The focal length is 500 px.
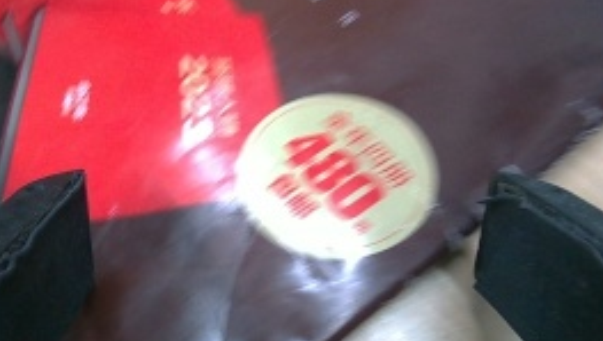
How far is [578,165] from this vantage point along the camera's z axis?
0.124 meters

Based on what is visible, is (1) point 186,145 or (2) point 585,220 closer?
(2) point 585,220

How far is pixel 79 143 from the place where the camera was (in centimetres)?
11.6

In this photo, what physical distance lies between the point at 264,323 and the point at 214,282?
13 millimetres

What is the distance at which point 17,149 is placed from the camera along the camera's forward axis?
0.115m

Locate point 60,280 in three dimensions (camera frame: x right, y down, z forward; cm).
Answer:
(-3.7, 1.7, 7.3)

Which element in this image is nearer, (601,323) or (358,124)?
(601,323)

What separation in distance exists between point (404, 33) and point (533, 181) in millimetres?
64

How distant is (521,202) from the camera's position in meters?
0.080

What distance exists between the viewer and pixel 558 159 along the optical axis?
11.9 centimetres

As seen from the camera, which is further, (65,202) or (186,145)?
(186,145)

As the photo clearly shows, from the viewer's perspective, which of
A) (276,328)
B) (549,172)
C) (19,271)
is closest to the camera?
(19,271)

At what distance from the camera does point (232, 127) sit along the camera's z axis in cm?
12.0

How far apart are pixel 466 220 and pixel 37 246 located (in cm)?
8.4

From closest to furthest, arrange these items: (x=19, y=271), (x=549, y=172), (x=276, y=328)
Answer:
(x=19, y=271) < (x=276, y=328) < (x=549, y=172)

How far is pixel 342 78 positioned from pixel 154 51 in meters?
0.051

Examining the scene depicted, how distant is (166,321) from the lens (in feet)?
0.319

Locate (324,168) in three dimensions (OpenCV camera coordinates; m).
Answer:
(0.005, -0.001, 0.115)

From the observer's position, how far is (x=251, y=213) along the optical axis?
109mm

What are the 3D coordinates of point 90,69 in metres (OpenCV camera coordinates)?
(-0.056, -0.027, 0.127)

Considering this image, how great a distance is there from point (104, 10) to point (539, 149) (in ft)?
0.392

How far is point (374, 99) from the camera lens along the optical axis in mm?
125

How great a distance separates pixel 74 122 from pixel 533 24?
0.121 meters
